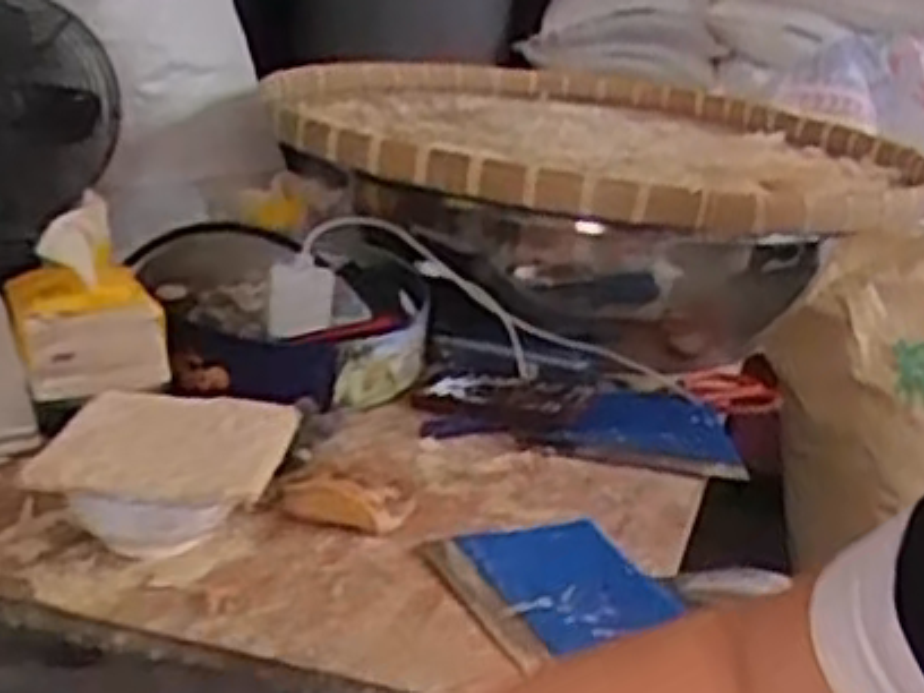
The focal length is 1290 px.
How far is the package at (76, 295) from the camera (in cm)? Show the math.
Edge pixels: (87, 190), (137, 390)
True size ~ 15.9 cm
Apparent size = sqrt((137 - 87)**2 + (390 - 190)**2) = 206 px
Depth = focal length * true size / apparent size = 1290 * 15.9 / 206 = 99.6 cm
